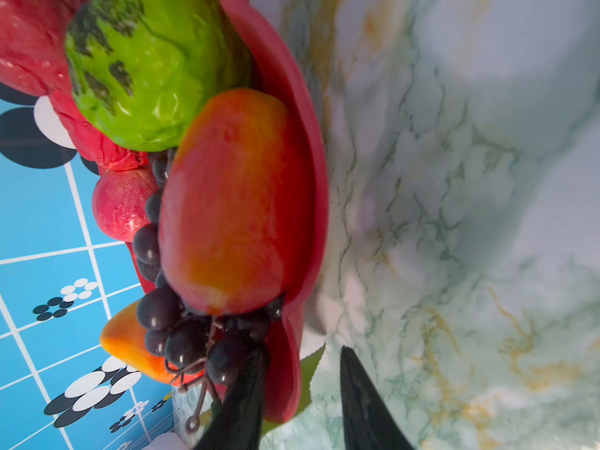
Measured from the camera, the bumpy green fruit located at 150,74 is 8.3 cm away.
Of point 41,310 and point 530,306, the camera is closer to point 530,306.
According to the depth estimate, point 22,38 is 9.6 cm from the camera.
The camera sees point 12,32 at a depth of 9.4 cm.
